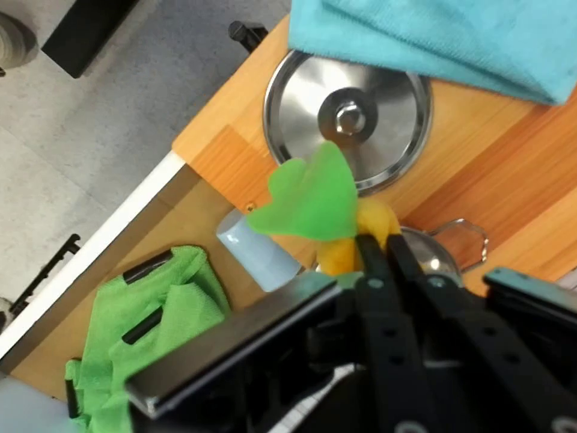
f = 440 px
I'd like the distance from the camera to the spot at pixel (407, 117). (Unit: centimeters) Tell me briefly. 25.6 centimeters, roughly.
I'd like the distance from the camera to the spot at pixel (517, 217). (Unit: centimeters) Tell me briefly. 27.7 centimeters, roughly.
I'd like the distance from the camera to the spot at pixel (5, 269). (Unit: centimeters) Tell me briefly. 98.2 centimeters, roughly.
I'd like the distance from the camera to the spot at pixel (419, 35). (Unit: centimeters) Tell me briefly. 22.1 centimeters, roughly.
